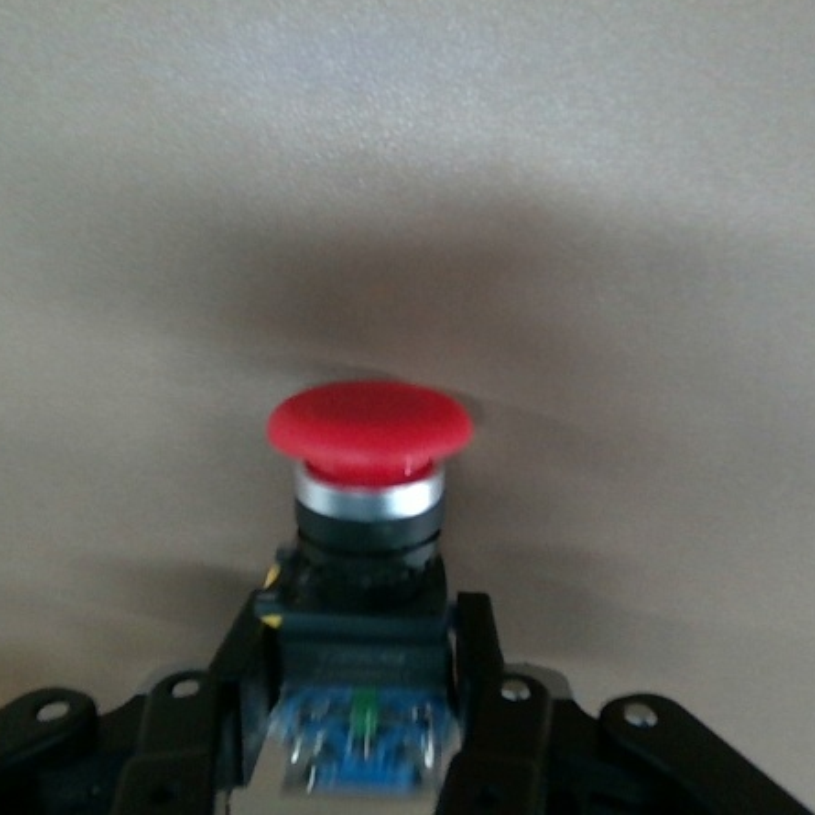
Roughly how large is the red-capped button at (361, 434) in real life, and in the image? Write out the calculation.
Real size ≈ 3.9 cm
Endpoints: (268, 434), (469, 434)
Apparent size = 469 - 268 = 201 px
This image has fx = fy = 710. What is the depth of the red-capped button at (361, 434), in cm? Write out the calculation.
Depth = focal length * real size / apparent size = 710 * 3.9 / 201 = 13.8 cm
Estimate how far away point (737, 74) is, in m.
0.135
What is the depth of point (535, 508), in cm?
16.0
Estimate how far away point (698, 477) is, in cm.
15.7
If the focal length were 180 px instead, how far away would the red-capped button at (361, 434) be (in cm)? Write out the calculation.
Depth = focal length * real size / apparent size = 180 * 3.9 / 201 = 3.5 cm
